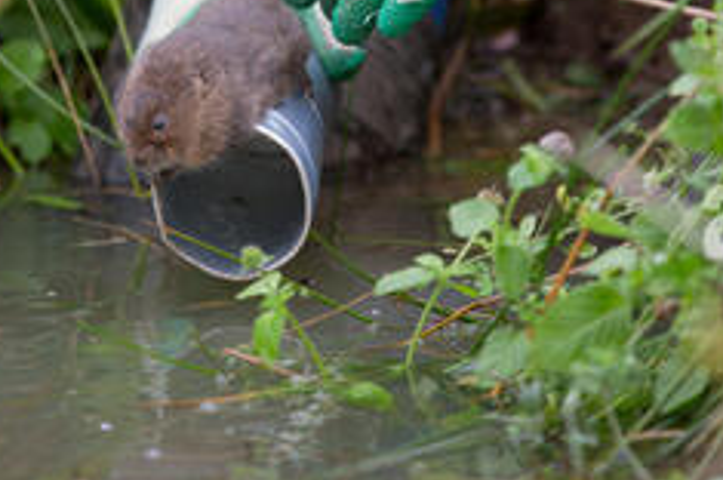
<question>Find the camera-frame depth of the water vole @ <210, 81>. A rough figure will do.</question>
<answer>Roughly 1.5 m from the viewpoint.</answer>
